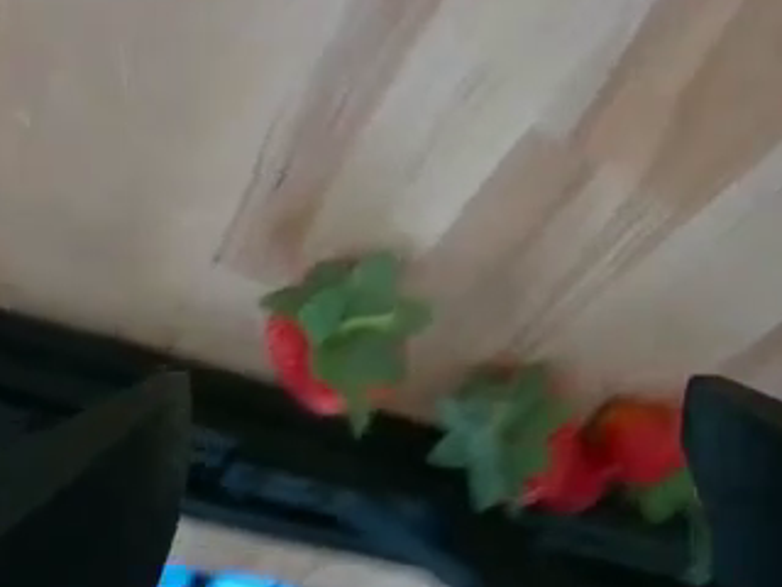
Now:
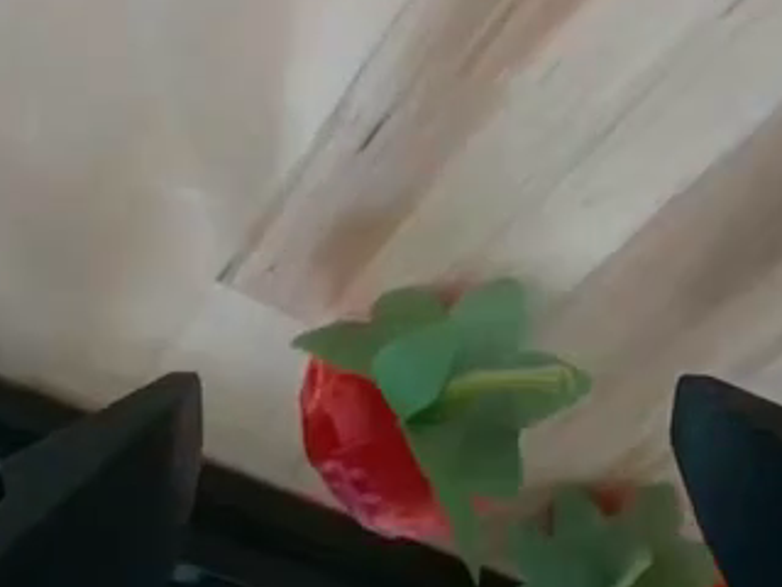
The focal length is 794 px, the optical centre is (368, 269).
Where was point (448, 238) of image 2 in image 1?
[344, 229]
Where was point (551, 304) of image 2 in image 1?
[420, 260]
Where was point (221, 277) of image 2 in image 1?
[213, 262]
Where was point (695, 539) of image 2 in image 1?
[560, 395]
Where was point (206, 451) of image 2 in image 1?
[230, 365]
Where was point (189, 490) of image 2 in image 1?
on the gripper
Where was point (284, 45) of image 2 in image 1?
[218, 139]
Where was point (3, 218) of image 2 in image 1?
[76, 243]
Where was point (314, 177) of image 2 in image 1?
[253, 204]
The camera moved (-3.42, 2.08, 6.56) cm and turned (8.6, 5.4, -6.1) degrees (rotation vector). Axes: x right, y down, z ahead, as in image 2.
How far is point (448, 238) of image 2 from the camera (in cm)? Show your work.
In image 1: (344, 229)
Lens distortion: small
With the camera's turn undone = (344, 229) rotated by (-8.6, -5.4, 6.1) degrees = (267, 342)
Disparity in x = 267 - 448 = -181 px
Pixels from centre = 267 - 368 = -101 px
Depth = (focal length · move right - pixels from centre · move ahead) / disparity = (794 · (-3.42) - (-101) · 6.56) / (-181) = (-2715.48 - (-662.56)) / (-181) = -2052.92 / (-181) = 11.3 cm
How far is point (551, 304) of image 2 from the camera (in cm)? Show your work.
In image 1: (420, 260)
Lens distortion: small
With the camera's turn undone = (420, 260) rotated by (-8.6, -5.4, 6.1) degrees = (340, 381)
Disparity in x = 340 - 551 = -211 px
Pixels from centre = 340 - 368 = -28 px
Depth = (focal length · move right - pixels from centre · move ahead) / disparity = (794 · (-3.42) - (-28) · 6.56) / (-211) = (-2715.48 - (-183.68)) / (-211) = -2531.8 / (-211) = 12.0 cm
